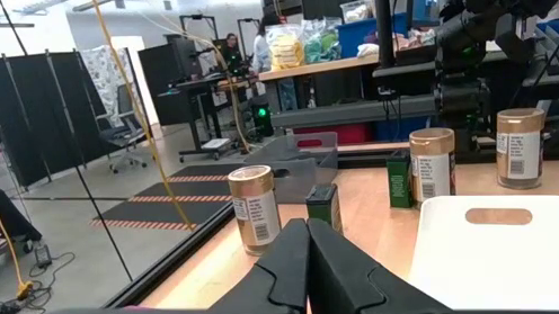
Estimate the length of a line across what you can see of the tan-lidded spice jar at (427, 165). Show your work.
True size ≈ 5.6 cm
Edge pixels: (412, 167), (455, 164)
Size in the image = √((455 − 412)² + (167 − 164)²) = 43 px
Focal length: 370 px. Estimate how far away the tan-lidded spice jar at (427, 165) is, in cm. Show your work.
Depth = focal length × true size ÷ size in the image = 370 × 5.6 ÷ 43 = 48.2 cm
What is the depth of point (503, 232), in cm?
36.1
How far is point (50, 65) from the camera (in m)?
4.835
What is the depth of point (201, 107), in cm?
485.1
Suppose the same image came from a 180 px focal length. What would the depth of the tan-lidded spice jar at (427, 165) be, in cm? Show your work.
Depth = focal length × true size ÷ size in the image = 180 × 5.6 ÷ 43 = 23.4 cm
